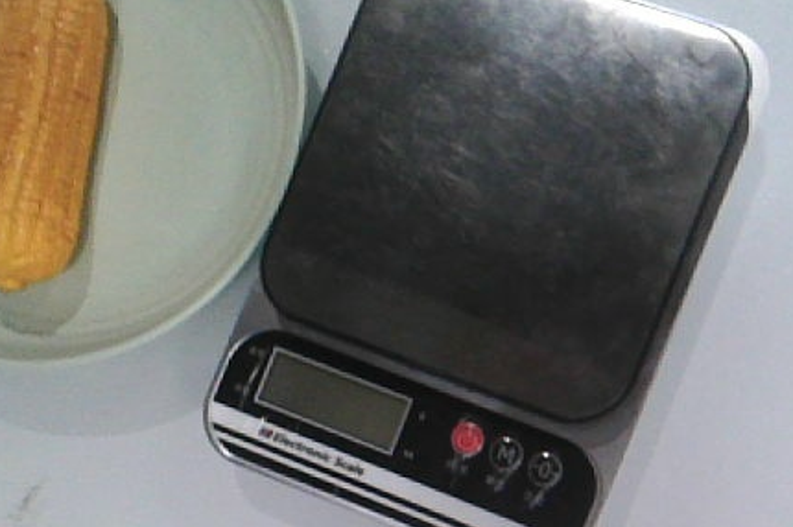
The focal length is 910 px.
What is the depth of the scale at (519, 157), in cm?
31.1
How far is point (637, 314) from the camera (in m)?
0.299
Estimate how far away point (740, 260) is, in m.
0.336
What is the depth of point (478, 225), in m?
0.307
